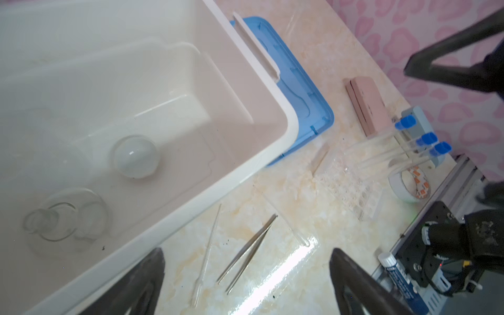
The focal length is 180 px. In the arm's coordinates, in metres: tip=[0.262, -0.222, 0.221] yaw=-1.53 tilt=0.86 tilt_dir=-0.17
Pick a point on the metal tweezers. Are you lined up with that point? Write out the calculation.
Metal tweezers: at (252, 244)
Spot straight below the gripper: (213, 239)
Error right in the picture ≈ 0.068 m
Error up in the picture ≈ -0.009 m
Picture right, in the arm's axes = (cos(yaw), sin(yaw)) = (cos(-1.53), sin(-1.53)) = (0.041, -0.999)
Picture up, in the arm's axes = (-sin(yaw), cos(yaw)) = (0.999, 0.041)
Move = error right × picture right + error up × picture up = 0.068 × (0.041, -0.999) + (-0.009) × (0.999, 0.041) = (-0.006, -0.068) m
Goal = tip + move = (0.262, -0.222) + (-0.006, -0.068) = (0.256, -0.290) m
Distance to move = √((-0.006)² + (-0.068)²) = 0.068 m
Lined up (within 0.02 m)? 0.068 ≥ 0.02, so no
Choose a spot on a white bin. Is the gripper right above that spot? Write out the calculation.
White bin: at (113, 70)
Spot straight below the gripper: (213, 239)
Error right in the picture ≈ -0.152 m
Error up in the picture ≈ 0.204 m
Picture right, in the arm's axes = (cos(yaw), sin(yaw)) = (cos(-1.53), sin(-1.53)) = (0.041, -0.999)
Picture up, in the arm's axes = (-sin(yaw), cos(yaw)) = (0.999, 0.041)
Move = error right × picture right + error up × picture up = -0.152 × (0.041, -0.999) + 0.204 × (0.999, 0.041) = (0.198, 0.160) m
Goal = tip + move = (0.262, -0.222) + (0.198, 0.160) = (0.460, -0.062) m
Distance to move = √(0.198² + 0.160²) = 0.255 m
Lined up (within 0.02 m)? 0.255 ≥ 0.02, so no
